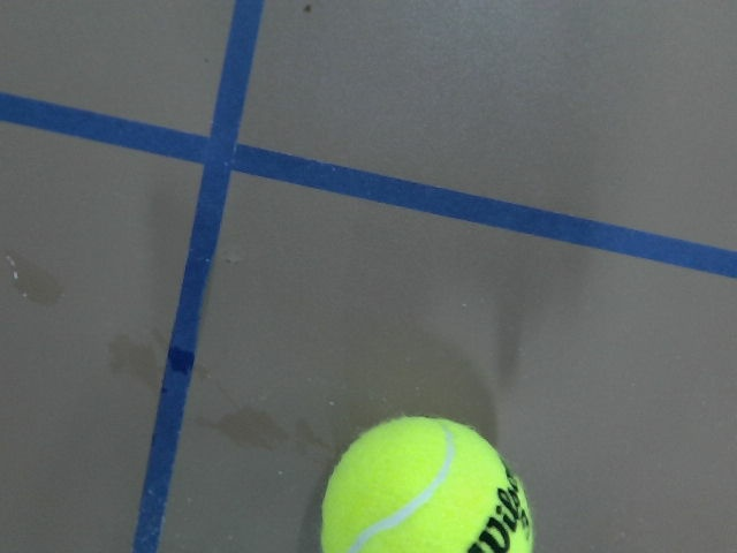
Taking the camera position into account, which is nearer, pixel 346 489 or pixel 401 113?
pixel 346 489

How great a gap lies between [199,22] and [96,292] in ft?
0.349

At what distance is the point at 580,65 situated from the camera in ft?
0.642

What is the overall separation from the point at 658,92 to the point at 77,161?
216 millimetres

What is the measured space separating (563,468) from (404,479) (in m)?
0.092

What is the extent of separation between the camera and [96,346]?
0.666 ft

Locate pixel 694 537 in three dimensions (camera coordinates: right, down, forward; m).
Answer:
(0.135, 0.109, 0.219)

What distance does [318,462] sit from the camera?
21.0 cm

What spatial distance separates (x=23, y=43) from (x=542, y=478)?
0.256m

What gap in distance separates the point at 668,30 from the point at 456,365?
14.8 centimetres

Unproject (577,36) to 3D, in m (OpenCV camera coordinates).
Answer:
(0.077, -0.087, 0.195)

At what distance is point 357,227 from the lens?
0.657 feet

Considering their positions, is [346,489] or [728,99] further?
[728,99]

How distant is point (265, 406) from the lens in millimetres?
207

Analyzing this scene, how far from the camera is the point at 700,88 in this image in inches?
7.78

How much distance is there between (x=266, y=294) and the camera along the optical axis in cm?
20.2

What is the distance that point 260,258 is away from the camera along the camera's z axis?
0.201 m

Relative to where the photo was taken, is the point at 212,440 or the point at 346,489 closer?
the point at 346,489

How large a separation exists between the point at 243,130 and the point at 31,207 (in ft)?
0.275

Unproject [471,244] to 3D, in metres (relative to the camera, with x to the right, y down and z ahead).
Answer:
(0.039, -0.011, 0.202)

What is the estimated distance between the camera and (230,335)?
20.4cm
